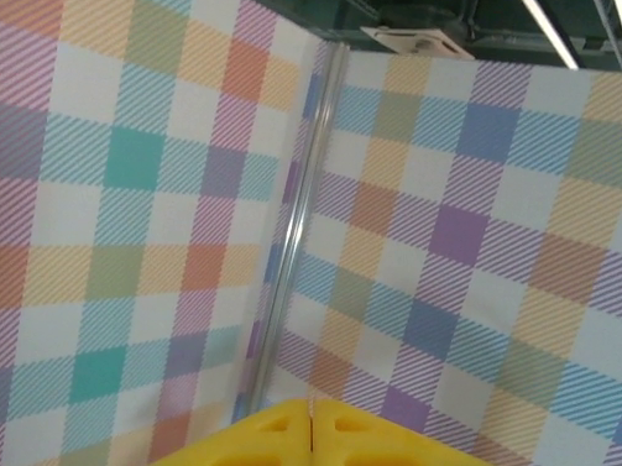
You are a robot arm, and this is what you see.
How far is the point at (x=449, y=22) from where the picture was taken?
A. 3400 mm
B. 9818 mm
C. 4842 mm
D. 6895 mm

C

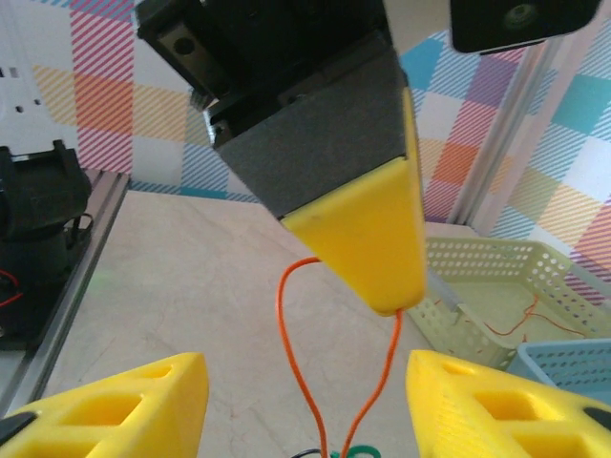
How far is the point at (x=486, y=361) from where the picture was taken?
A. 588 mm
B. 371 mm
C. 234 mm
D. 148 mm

B

